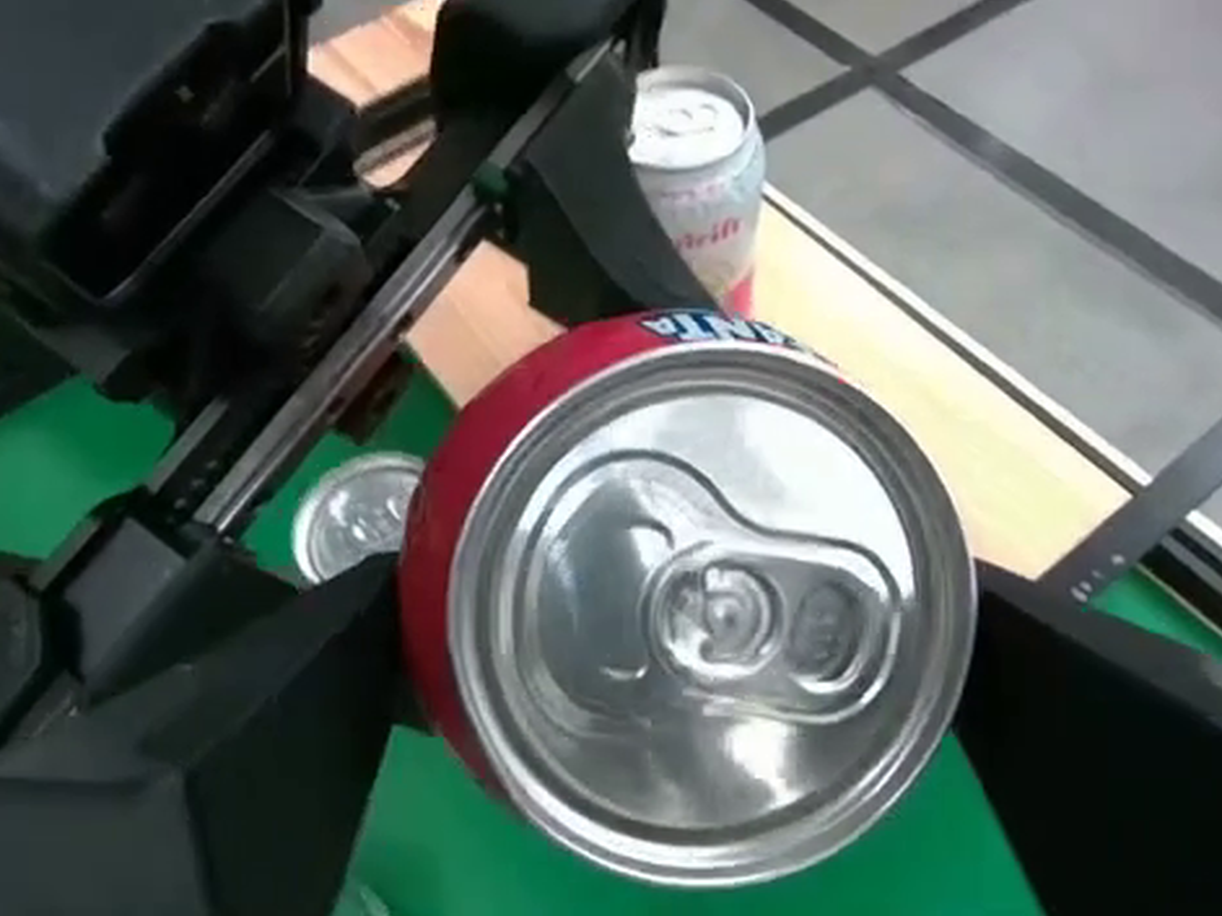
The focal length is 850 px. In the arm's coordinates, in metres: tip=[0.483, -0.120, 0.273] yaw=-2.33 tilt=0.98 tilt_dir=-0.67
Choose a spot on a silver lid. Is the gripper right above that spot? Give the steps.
Silver lid: pixel (709, 608)
Spot straight below the gripper: (688, 594)
Gap right in the image ≈ 0.002 m
Gap up in the image ≈ -0.014 m
Image right, in the arm's axes = (cos(yaw), sin(yaw)) = (cos(-2.33), sin(-2.33)) = (-0.688, -0.725)
Image up, in the arm's axes = (-sin(yaw), cos(yaw)) = (0.725, -0.688)
Move = gap right × image right + gap up × image up = 0.002 × (-0.688, -0.725) + (-0.014) × (0.725, -0.688) = (-0.012, 0.008) m
New position = tip + move = (0.483, -0.120) + (-0.012, 0.008) = (0.471, -0.112) m
Length of the move = √((-0.012)² + 0.008²) = 0.014 m
Lined up (within 0.02 m)? 0.014 < 0.02, so yes
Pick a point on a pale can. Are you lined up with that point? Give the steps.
Pale can: pixel (694, 146)
Spot straight below the gripper: (688, 594)
Gap right in the image ≈ 0.009 m
Gap up in the image ≈ 0.211 m
Image right, in the arm's axes = (cos(yaw), sin(yaw)) = (cos(-2.33), sin(-2.33)) = (-0.688, -0.725)
Image up, in the arm's axes = (-sin(yaw), cos(yaw)) = (0.725, -0.688)
Move = gap right × image right + gap up × image up = 0.009 × (-0.688, -0.725) + 0.211 × (0.725, -0.688) = (0.147, -0.152) m
New position = tip + move = (0.483, -0.120) + (0.147, -0.152) = (0.630, -0.272) m
Length of the move = √(0.147² + (-0.152)²) = 0.211 m
Lined up (within 0.02 m)? 0.211 ≥ 0.02, so no
